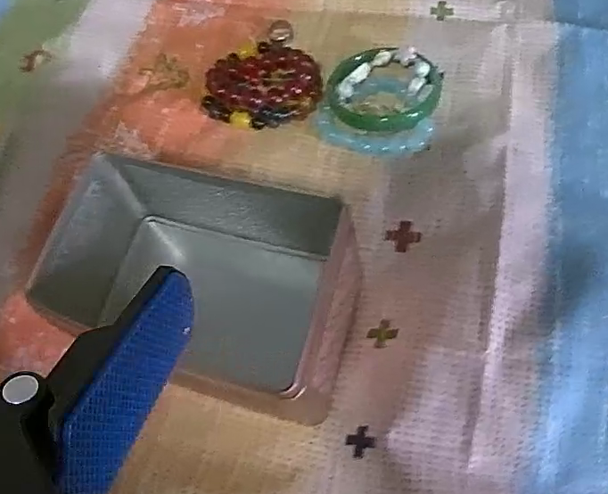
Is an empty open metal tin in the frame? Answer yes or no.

yes

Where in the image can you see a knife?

no knife visible

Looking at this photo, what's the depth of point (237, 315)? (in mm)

291

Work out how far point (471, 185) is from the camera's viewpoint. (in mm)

297

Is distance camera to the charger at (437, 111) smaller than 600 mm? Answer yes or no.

can't see any charger

